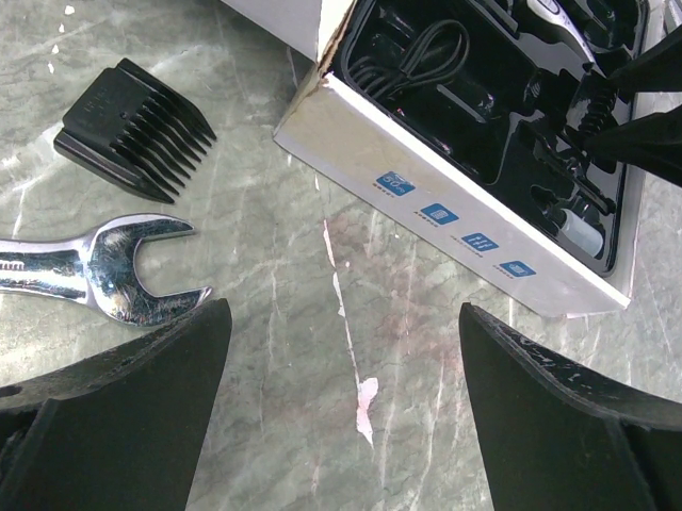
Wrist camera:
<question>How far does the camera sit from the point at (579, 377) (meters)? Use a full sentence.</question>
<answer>The point at (579, 377) has a depth from the camera of 0.084 meters.</answer>
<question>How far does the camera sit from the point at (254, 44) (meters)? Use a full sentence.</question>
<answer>The point at (254, 44) has a depth from the camera of 0.241 meters.</answer>
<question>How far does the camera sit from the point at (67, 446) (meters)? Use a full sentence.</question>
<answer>The point at (67, 446) has a depth from the camera of 0.070 meters.</answer>
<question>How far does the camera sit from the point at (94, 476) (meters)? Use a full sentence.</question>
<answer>The point at (94, 476) has a depth from the camera of 0.077 meters.</answer>
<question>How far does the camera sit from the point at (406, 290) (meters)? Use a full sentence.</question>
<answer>The point at (406, 290) has a depth from the camera of 0.255 meters.</answer>
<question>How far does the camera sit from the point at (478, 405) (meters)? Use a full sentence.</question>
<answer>The point at (478, 405) has a depth from the camera of 0.122 meters.</answer>
